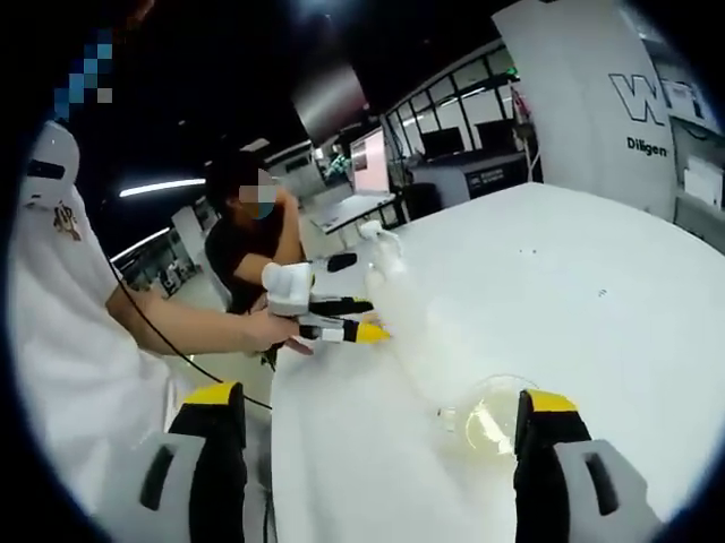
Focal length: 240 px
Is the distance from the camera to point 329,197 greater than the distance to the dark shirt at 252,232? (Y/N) Y.
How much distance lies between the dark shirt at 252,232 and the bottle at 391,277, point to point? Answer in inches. About 23.6 inches.
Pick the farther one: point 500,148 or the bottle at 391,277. Point 500,148.
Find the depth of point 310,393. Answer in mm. About 347 millimeters.
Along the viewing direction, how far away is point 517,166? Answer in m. About 2.103 meters.
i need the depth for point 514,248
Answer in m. About 0.512 meters.
